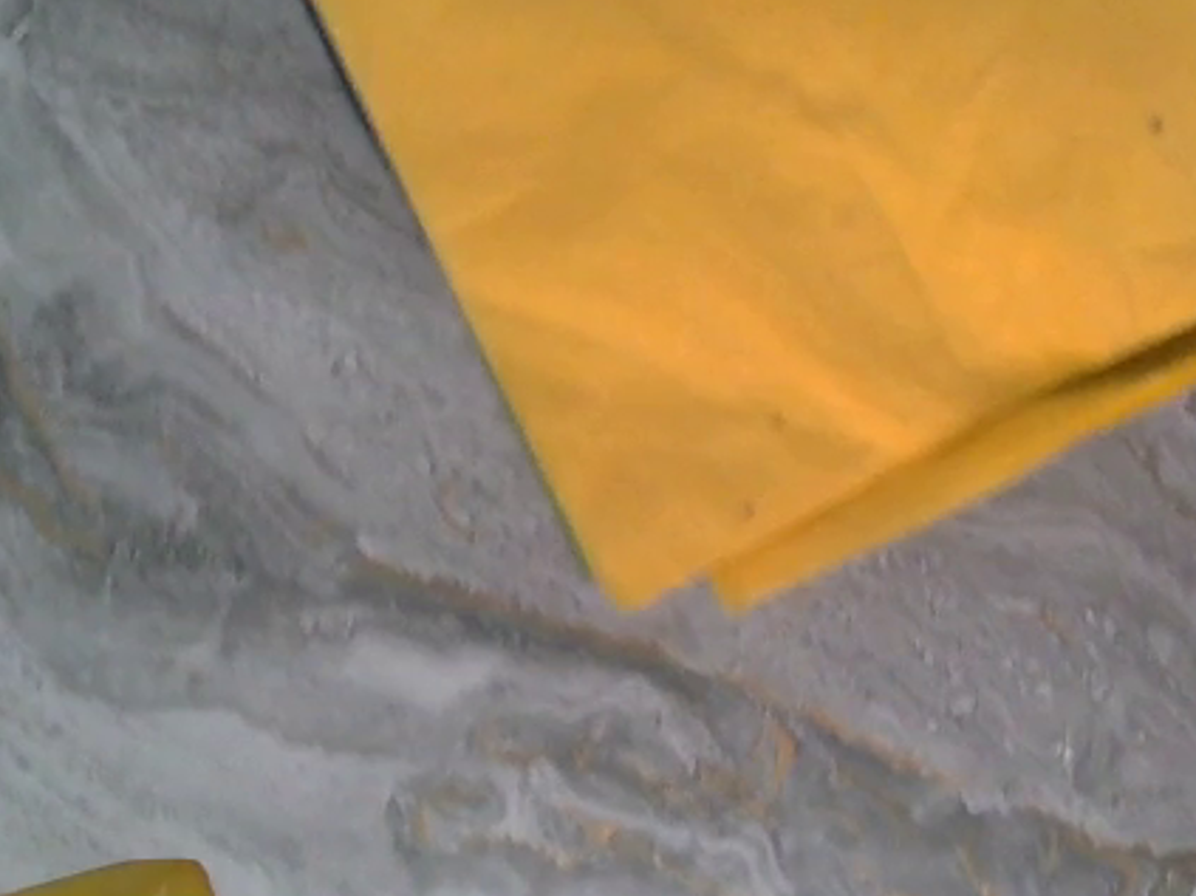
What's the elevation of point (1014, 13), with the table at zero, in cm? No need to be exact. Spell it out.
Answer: six centimetres
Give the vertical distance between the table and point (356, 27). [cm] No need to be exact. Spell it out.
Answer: seven centimetres
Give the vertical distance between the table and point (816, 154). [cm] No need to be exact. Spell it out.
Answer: six centimetres
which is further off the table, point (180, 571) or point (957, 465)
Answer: point (957, 465)
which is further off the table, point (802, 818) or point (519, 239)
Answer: point (519, 239)
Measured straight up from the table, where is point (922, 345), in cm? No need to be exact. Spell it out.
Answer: six centimetres
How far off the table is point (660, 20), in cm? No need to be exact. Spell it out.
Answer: six centimetres
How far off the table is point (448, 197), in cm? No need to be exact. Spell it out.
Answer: seven centimetres
